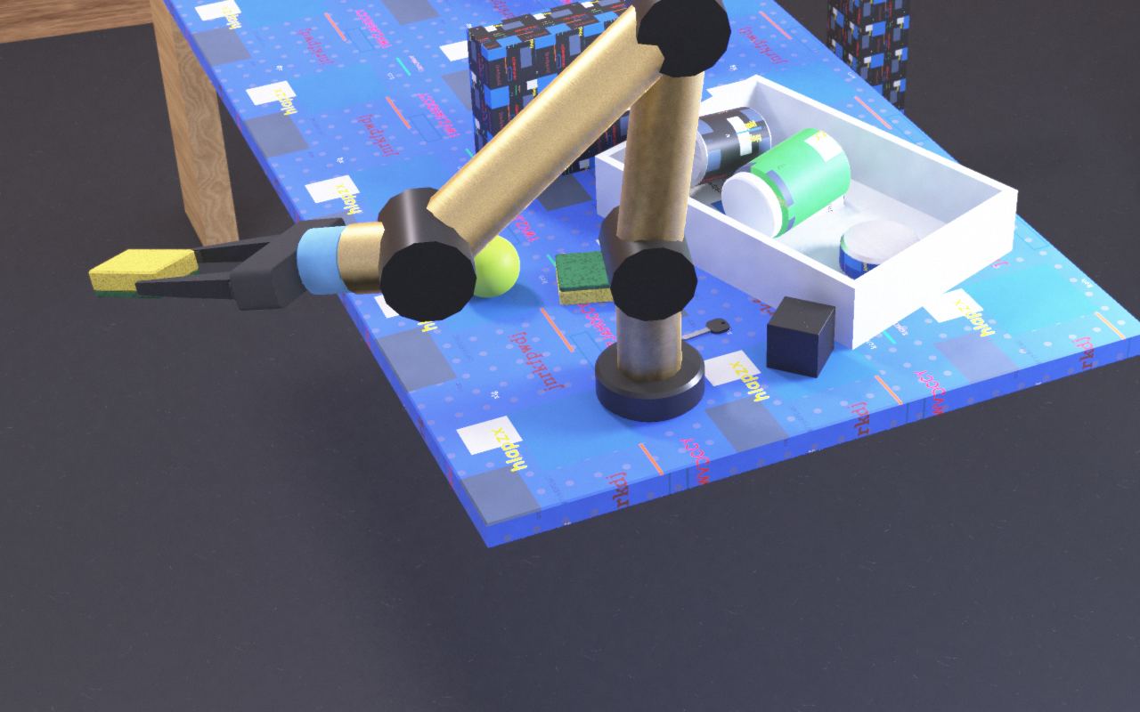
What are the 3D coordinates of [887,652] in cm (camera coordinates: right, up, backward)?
(44.6, -41.7, -301.1)

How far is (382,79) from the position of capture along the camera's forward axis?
2.697 m

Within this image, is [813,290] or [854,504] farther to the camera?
[854,504]

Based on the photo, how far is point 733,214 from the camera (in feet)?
7.595

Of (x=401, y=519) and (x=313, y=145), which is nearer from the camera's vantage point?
(x=313, y=145)

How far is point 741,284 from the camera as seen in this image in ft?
7.461

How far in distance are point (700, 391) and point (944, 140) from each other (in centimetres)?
218.6

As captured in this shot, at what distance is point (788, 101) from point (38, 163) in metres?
2.188

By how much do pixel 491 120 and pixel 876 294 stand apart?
50.6cm

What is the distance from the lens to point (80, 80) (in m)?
4.507

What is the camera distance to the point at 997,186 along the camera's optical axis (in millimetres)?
2287

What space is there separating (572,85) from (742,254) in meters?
0.448

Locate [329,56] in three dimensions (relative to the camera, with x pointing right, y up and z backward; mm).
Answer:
(-310, 385, -2754)

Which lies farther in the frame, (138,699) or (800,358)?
(138,699)

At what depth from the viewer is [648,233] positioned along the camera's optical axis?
1.994 m

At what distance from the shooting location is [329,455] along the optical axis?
3429 millimetres

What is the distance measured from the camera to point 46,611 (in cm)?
315.2
